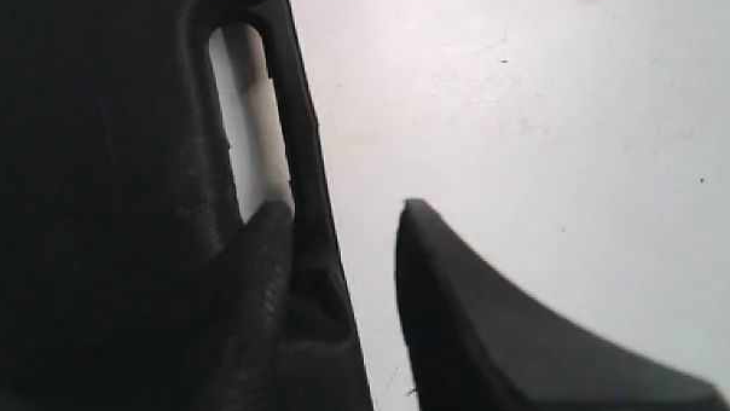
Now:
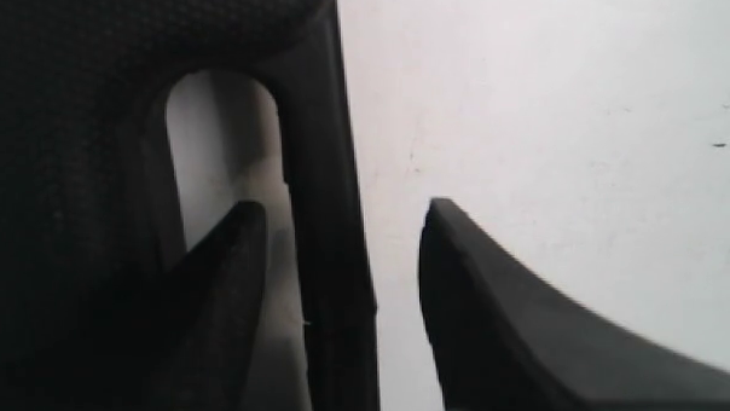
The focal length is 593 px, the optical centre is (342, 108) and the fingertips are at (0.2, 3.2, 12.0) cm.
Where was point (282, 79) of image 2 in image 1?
[267, 17]
